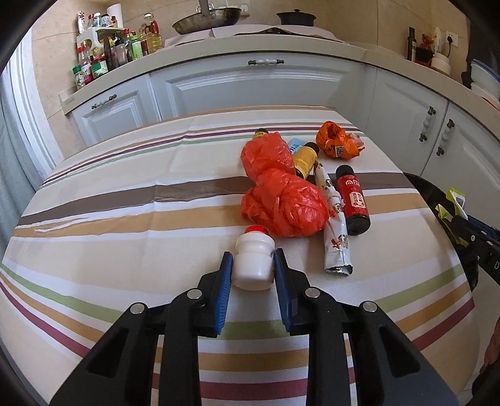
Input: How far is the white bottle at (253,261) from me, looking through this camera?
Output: 0.106 m
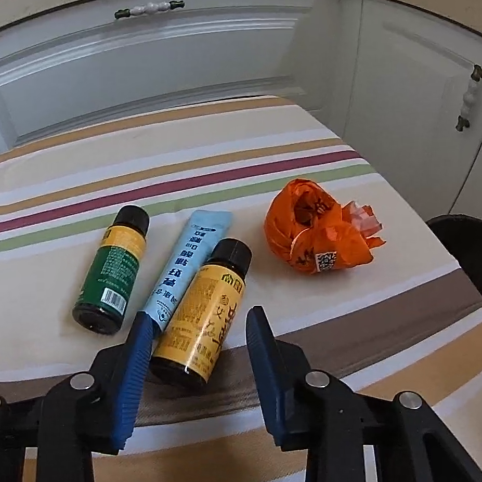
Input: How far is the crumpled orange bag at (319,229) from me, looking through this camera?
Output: 0.137 m
